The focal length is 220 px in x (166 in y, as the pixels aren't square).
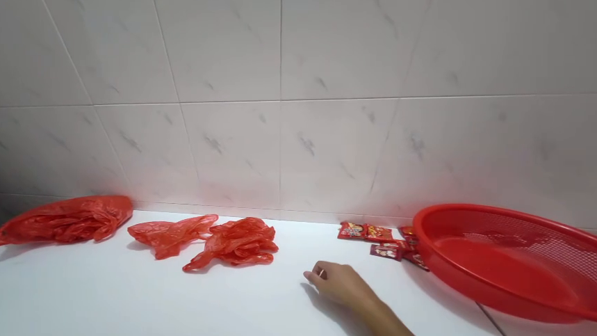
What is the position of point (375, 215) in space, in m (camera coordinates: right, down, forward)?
(0.231, 0.195, 0.688)

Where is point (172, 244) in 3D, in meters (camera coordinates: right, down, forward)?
(-0.320, 0.254, 0.486)

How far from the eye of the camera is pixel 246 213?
2.262ft

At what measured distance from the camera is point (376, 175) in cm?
61.3

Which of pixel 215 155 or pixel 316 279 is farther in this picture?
pixel 215 155

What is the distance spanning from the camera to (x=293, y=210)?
0.677 meters

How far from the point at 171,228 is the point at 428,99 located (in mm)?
727

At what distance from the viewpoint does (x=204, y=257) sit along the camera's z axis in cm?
43.3

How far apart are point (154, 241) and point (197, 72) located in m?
0.547

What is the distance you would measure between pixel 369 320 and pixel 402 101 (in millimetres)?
538

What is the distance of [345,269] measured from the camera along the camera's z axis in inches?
15.75

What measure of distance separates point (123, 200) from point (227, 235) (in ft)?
1.492

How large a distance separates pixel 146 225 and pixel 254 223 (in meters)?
0.298

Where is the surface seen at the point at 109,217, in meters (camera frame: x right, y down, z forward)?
(-0.565, 0.194, 0.561)

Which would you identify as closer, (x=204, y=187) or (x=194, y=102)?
(x=194, y=102)

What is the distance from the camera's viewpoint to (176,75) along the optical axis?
0.521m

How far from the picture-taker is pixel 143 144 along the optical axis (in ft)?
1.990

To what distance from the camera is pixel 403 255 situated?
1.823 feet

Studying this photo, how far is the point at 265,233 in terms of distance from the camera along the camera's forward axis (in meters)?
0.561

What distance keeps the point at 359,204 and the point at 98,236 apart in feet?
2.533

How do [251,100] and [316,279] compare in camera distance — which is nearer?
[316,279]
